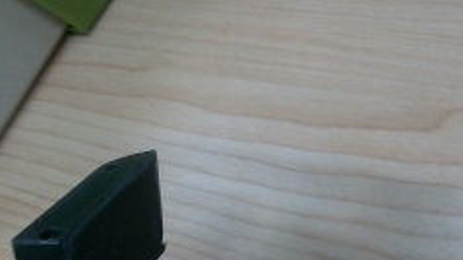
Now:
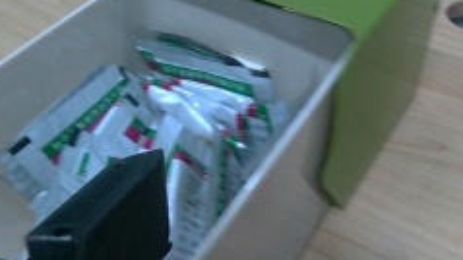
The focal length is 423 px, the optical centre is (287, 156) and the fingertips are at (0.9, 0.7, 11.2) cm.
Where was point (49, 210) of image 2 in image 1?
out of view
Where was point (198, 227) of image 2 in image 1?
out of view
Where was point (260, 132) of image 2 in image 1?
out of view
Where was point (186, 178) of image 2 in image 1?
out of view
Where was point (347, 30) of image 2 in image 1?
out of view
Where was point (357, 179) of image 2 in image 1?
[104, 1]
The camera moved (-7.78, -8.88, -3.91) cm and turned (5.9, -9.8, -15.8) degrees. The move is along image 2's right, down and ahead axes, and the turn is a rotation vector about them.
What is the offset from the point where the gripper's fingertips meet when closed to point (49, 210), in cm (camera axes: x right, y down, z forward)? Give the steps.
In image 1: out of view, so can't triangulate
Depth ≈ 18.3 cm
Right of the camera = (x − centre x) × depth / focal length = (49 − 287) × 18.3 / 423 = -10.3 cm
Down from the camera = (y − centre y) × depth / focal length = (210 − 156) × 18.3 / 423 = 2.3 cm
Offset = (right, down, depth) − fingertips = (-10.3, 2.3, 18.3) − (0.9, 0.7, 11.2) = (-11.2, 1.6, 7.1) cm
Between the fingers? no
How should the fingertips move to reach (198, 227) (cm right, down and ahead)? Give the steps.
In image 1: out of view, so can't triangulate
Depth ≈ 19.1 cm
Right of the camera = (x − centre x) × depth / focal length = (198 − 287) × 19.1 / 423 = -4.0 cm
Down from the camera = (y − centre y) × depth / focal length = (227 − 156) × 19.1 / 423 = 3.2 cm
Offset = (right, down, depth) − fingertips = (-4.0, 3.2, 19.1) − (0.9, 0.7, 11.2) = (-4.9, 2.5, 7.9) cm
Between the fingers? no
